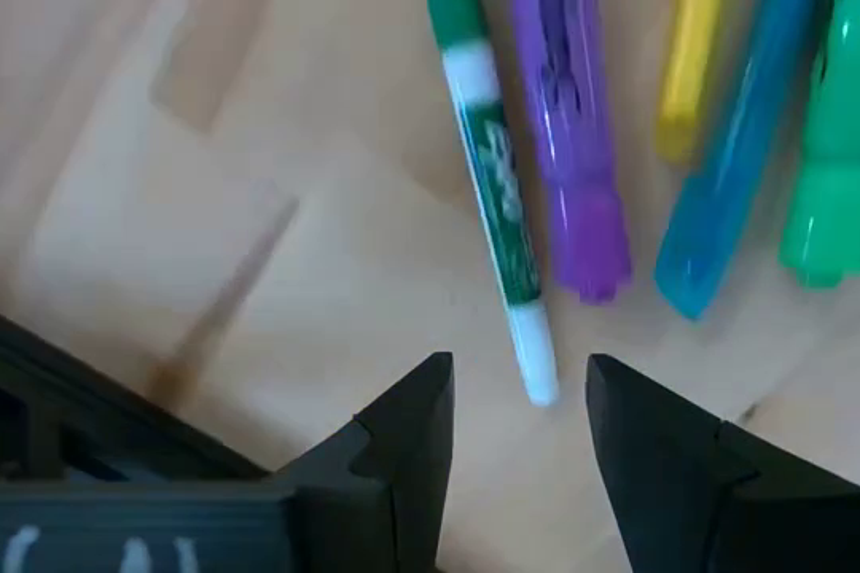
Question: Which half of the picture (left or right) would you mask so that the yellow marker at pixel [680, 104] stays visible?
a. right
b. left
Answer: b

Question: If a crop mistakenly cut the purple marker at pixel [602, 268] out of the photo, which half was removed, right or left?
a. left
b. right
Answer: b

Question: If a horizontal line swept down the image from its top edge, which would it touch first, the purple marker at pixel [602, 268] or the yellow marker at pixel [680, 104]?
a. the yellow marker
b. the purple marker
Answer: a

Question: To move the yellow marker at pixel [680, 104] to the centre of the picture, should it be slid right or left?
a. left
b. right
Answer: a

